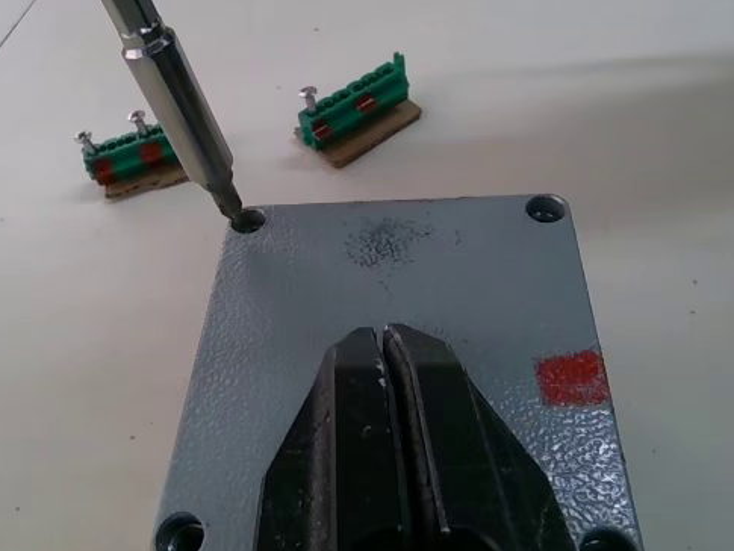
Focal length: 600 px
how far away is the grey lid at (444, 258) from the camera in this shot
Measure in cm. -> Depth: 11.8 cm.
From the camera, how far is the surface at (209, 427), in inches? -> Somewhere near 3.9 in.
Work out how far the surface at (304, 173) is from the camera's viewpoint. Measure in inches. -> 8.8 in.
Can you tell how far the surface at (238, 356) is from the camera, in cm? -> Looks like 10.5 cm.
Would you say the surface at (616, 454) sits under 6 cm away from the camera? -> nope
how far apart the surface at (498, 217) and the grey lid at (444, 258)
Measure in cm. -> Around 1.5 cm, point to point.
